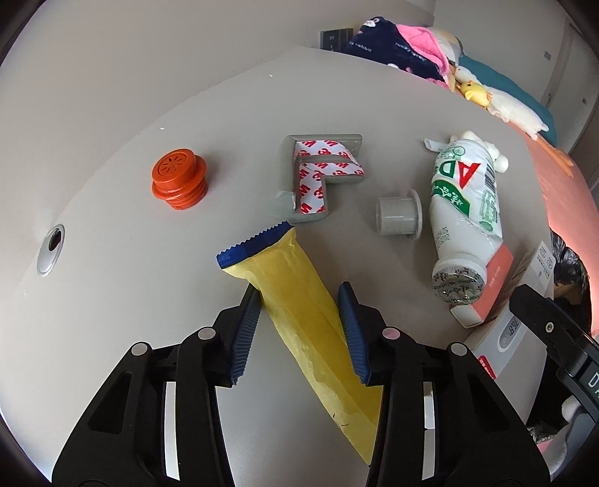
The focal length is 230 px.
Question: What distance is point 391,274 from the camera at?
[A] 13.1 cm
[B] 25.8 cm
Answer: A

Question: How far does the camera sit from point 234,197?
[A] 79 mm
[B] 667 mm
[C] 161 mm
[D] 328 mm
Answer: C

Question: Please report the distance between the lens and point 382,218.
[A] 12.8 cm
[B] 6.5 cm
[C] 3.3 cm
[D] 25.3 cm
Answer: A

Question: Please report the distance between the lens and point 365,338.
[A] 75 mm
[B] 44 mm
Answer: A

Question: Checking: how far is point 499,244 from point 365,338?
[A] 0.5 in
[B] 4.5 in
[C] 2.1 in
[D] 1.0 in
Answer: B

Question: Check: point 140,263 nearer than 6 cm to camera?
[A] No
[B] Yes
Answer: A

